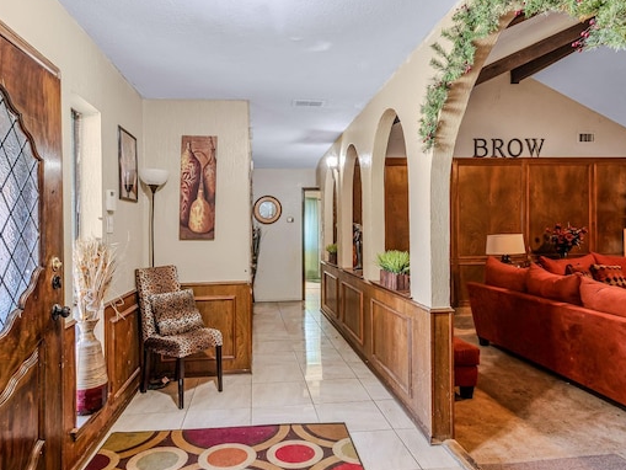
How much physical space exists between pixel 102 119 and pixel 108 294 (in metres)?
1.19

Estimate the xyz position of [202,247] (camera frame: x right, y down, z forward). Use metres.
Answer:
(-1.04, 0.12, 3.75)

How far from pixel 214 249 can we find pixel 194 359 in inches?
40.5

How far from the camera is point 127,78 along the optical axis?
125 inches

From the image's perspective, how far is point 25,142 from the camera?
1.71 meters

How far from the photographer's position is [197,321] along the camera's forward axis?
3.38 m

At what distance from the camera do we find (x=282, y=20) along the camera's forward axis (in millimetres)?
2391

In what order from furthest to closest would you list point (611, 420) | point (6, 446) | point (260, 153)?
point (260, 153), point (611, 420), point (6, 446)

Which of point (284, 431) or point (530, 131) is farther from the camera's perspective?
point (530, 131)

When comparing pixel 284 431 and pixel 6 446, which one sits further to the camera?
pixel 284 431

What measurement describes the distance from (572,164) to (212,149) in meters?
5.69

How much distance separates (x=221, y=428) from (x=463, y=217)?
4992 mm

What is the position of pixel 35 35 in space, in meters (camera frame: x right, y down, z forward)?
(-1.32, -0.95, 1.87)

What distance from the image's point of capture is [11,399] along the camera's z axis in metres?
1.58

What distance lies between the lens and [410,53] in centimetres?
292

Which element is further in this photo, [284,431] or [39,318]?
[284,431]

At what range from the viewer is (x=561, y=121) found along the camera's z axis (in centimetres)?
659

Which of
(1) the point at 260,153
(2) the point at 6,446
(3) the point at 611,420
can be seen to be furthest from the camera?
(1) the point at 260,153

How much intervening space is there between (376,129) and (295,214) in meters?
4.27

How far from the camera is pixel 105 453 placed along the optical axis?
2355 millimetres

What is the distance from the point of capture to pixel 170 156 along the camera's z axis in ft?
12.1

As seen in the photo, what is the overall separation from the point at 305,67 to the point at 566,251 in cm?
521

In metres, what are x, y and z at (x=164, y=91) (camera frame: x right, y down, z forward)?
(-1.30, -1.25, 3.51)
